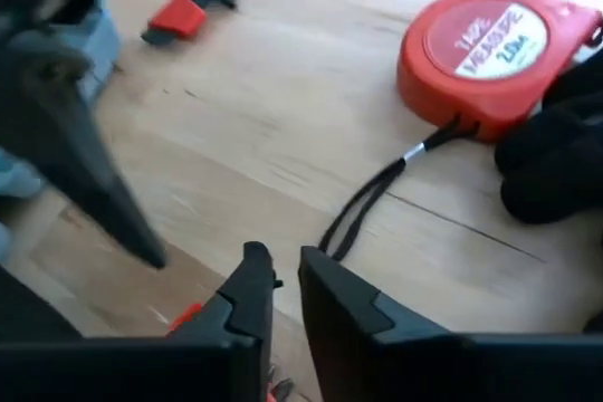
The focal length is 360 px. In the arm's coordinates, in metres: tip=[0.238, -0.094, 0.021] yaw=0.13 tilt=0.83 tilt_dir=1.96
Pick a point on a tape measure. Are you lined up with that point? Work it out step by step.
Tape measure: pixel (488, 56)
Spot straight below the gripper: (306, 286)
Offset right in the image ≈ 0.076 m
Offset up in the image ≈ 0.077 m
Image right, in the arm's axes = (cos(yaw), sin(yaw)) = (cos(0.13), sin(0.13)) = (0.992, 0.130)
Image up, in the arm's axes = (-sin(yaw), cos(yaw)) = (-0.130, 0.992)
Move = offset right · image right + offset up · image up = 0.076 · (0.992, 0.130) + 0.077 · (-0.130, 0.992) = (0.065, 0.086) m
New position = tip + move = (0.238, -0.094) + (0.065, 0.086) = (0.303, -0.008) m
Distance to move = √(0.065² + 0.086²) = 0.108 m
Lined up (within 0.02 m)? 0.108 ≥ 0.02, so no
